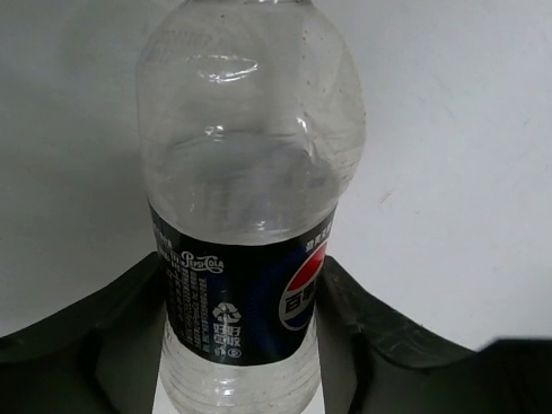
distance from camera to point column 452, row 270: 0.25 m
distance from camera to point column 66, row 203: 0.14 m
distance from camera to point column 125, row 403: 0.10 m
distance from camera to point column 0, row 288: 0.14 m
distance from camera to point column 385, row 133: 0.18 m
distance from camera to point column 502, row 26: 0.17 m
